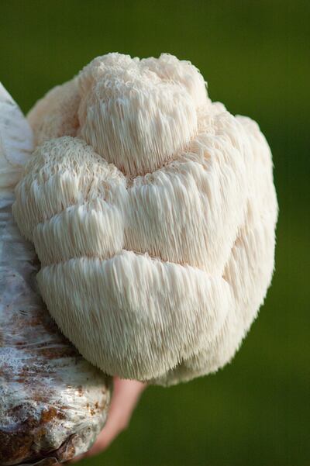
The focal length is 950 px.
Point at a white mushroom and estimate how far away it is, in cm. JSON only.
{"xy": [150, 219], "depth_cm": 49.6}
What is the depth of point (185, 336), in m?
0.512
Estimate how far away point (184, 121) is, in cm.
51.1
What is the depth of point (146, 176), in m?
0.506
